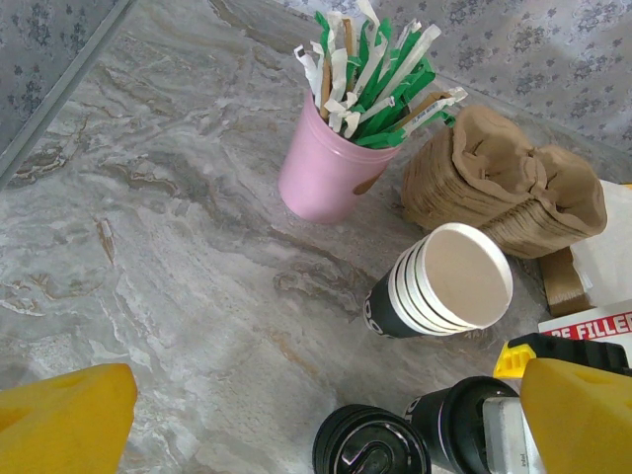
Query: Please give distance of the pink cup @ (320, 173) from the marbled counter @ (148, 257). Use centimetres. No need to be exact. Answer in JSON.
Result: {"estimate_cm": 20}
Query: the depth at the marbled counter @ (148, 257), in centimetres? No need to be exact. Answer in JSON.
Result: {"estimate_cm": 41}
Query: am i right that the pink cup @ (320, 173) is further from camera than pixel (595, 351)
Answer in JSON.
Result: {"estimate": true}
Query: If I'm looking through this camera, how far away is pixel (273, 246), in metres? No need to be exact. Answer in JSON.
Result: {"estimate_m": 0.45}
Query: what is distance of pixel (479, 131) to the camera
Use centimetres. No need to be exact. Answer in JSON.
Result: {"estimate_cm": 43}
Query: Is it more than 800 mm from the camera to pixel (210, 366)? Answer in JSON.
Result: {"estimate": false}
